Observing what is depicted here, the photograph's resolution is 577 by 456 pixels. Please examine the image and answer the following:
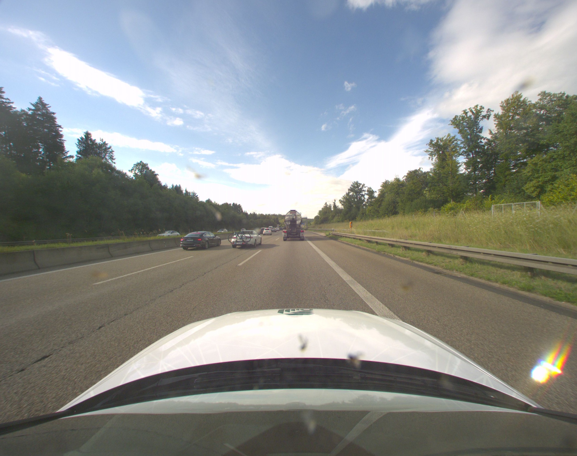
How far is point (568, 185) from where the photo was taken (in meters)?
14.7

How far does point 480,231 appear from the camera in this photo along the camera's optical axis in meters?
11.4

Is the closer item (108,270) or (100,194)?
(108,270)

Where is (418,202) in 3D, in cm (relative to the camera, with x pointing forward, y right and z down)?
(5574, 3255, -611)

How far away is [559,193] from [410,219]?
404 inches

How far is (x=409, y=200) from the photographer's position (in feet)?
189

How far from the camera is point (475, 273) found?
6176 millimetres

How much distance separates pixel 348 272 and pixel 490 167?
65034 millimetres

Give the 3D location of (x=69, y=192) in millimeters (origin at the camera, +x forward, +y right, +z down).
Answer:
(30876, -31955, -4829)

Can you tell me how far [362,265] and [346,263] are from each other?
69 cm

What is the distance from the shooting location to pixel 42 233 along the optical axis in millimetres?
28460

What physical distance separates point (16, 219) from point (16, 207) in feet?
5.54

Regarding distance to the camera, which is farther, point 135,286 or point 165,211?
point 165,211

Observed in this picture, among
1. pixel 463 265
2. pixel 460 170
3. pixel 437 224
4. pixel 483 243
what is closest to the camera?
pixel 463 265

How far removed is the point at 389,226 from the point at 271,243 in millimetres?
11860

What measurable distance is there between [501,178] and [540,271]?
57.5 metres

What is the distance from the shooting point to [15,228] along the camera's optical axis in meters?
27.3

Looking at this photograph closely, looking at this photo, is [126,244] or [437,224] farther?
[437,224]

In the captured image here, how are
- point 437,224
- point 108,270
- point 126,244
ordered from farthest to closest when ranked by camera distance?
point 437,224
point 126,244
point 108,270

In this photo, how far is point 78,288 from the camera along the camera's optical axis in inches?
225

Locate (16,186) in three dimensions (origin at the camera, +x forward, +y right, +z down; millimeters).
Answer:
(29595, -37814, -5379)

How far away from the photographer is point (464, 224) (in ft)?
45.4

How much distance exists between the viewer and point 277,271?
7463mm
